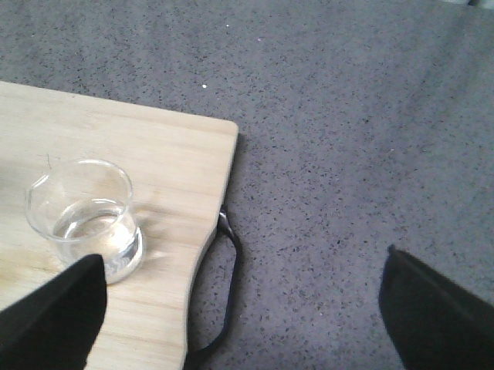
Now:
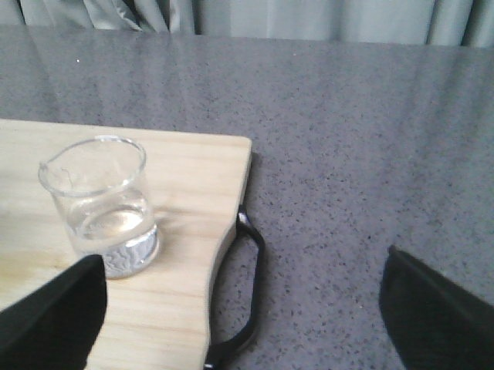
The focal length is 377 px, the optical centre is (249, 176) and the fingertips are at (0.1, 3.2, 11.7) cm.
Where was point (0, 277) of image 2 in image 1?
out of view
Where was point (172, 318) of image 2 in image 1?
[154, 330]
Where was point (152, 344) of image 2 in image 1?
[135, 355]
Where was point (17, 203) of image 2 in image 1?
out of view
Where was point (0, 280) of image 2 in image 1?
out of view
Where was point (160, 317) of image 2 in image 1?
[143, 328]
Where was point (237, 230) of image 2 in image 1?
[217, 231]
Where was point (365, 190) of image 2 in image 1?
[342, 187]
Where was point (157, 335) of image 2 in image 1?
[139, 347]
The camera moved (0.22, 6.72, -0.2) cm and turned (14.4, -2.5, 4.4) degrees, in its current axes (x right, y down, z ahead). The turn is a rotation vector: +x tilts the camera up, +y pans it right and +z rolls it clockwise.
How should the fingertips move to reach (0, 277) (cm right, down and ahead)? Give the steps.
Match in image 1: out of view, so can't triangulate
Depth by eye ≈ 20.2 cm
Right of the camera ≈ -13.2 cm
Down from the camera ≈ 5.3 cm
Offset = (right, down, depth) − fingertips = (-13.2, 5.3, 20.2) − (0.1, 3.2, 11.7) = (-13.3, 2.1, 8.5) cm
Between the fingers? no
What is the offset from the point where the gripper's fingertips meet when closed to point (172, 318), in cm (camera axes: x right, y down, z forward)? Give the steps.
Match in image 1: (154, 330)
Lens distortion: small
Corrected for the turn = (154, 330) rotated by (-14.4, 2.5, -4.4) degrees = (176, 461)
Shift in y = 461 − 318 = 143 px
Pixels from centre = 461 − 176 = 285 px
Depth = (focal length × move down − pixels from centre × move ahead) ÷ shift = (377 × 6.72 − 285 × (-0.2)) ÷ 143 = (2533.44 − (-57)) ÷ 143 = 2590.44 ÷ 143 = 18.1 cm
Right of the camera = (x − centre x) × depth ÷ focal length = (172 − 249) × 18.1 ÷ 377 = -3.7 cm
Down from the camera = (y − centre y) × depth ÷ focal length = (318 − 176) × 18.1 ÷ 377 = 6.8 cm
Offset = (right, down, depth) − fingertips = (-3.7, 6.8, 18.1) − (0.1, 3.2, 11.7) = (-3.8, 3.6, 6.4) cm
Between the fingers? no
